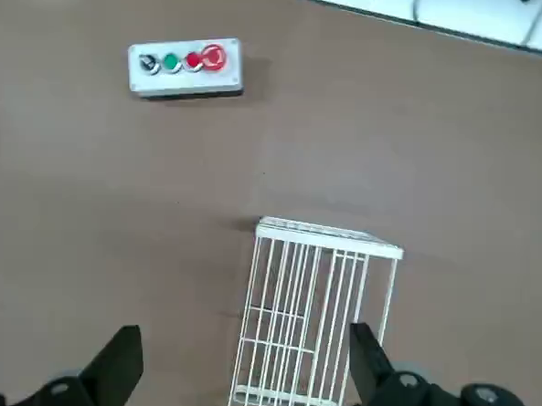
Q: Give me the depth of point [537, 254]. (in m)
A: 0.588
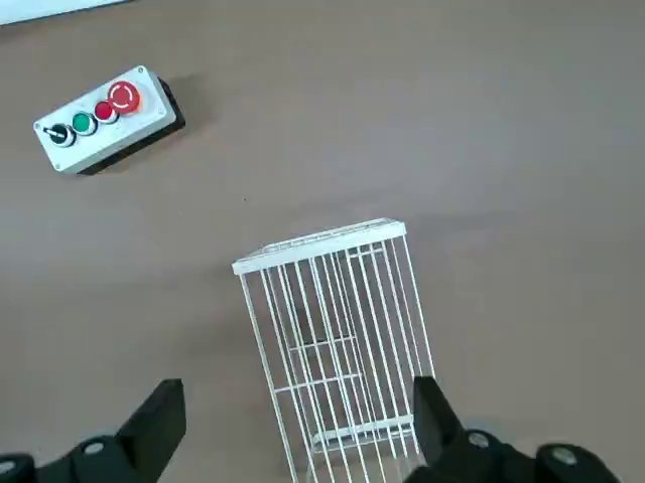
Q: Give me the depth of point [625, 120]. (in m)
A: 0.527
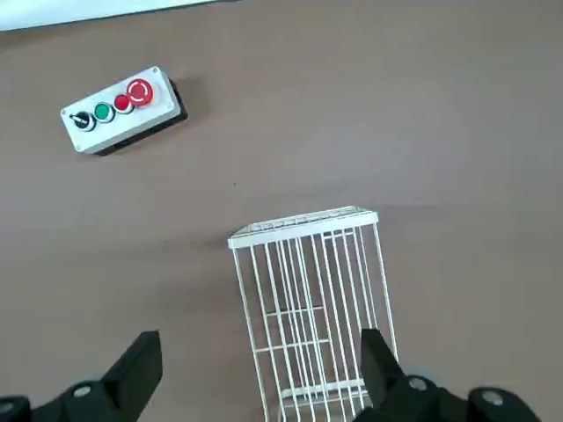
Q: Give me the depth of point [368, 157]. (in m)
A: 0.559
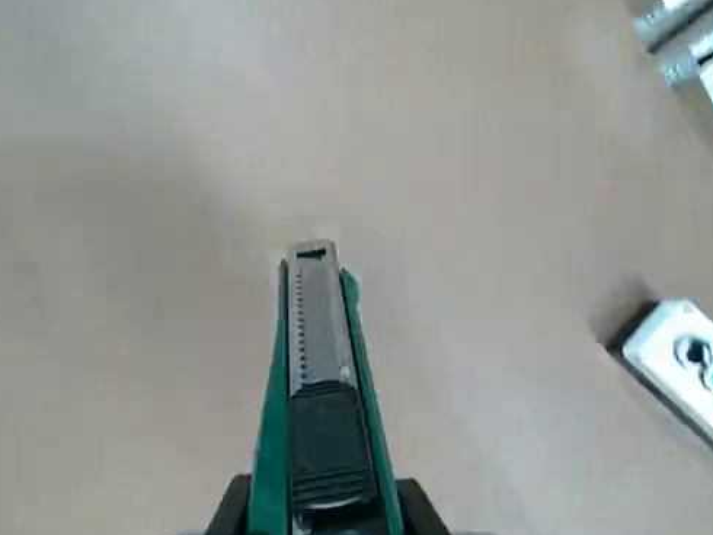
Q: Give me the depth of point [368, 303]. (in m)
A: 0.560
